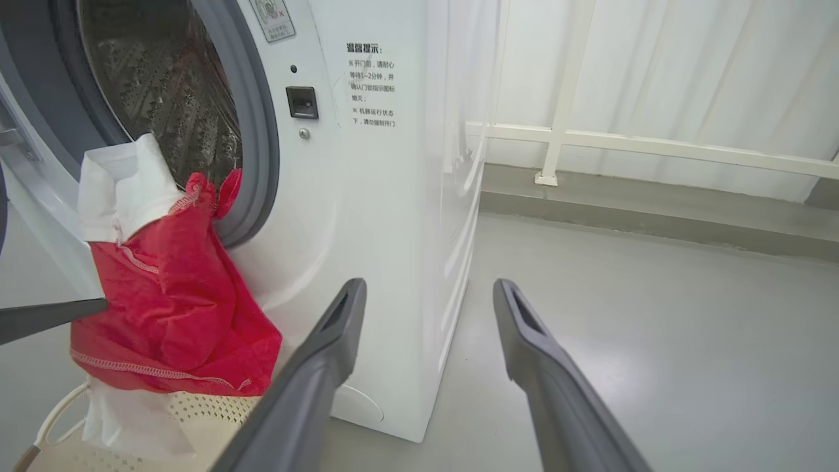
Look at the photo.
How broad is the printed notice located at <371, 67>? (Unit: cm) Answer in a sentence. The printed notice located at <371, 67> measures 3.2 centimeters across.
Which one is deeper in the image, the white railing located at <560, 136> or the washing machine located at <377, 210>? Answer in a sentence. Ranking the washing machine located at <377, 210> and the white railing located at <560, 136> by depth, the farther comes out as the white railing.
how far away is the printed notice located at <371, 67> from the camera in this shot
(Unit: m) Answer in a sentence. In camera coordinates, the printed notice located at <371, 67> has a depth of 0.193 meters.
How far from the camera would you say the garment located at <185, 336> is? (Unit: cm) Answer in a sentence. Relative to the camera, the garment located at <185, 336> sits at a depth of 32.6 centimeters.
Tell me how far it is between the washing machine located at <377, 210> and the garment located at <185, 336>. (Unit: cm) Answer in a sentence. The distance of the washing machine located at <377, 210> from the garment located at <185, 336> is about 25.1 centimeters.
